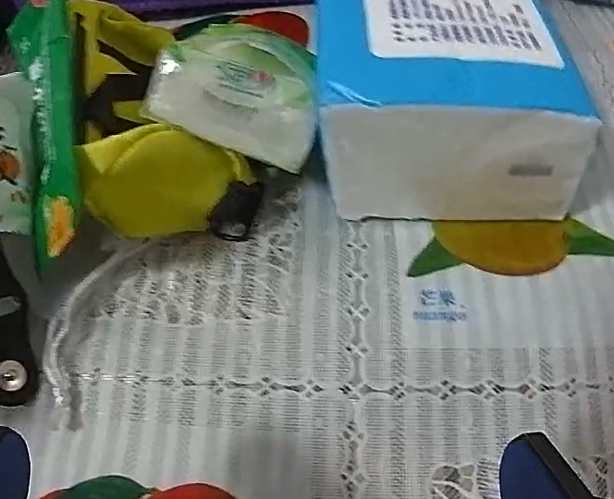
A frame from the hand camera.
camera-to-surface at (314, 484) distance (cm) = 15.1
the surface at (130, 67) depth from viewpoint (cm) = 21.1
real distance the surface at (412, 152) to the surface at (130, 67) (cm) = 11.6
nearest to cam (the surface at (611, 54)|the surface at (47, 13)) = surface at (47, 13)
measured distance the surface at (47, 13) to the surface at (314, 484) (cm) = 18.3
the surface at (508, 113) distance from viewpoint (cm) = 15.8
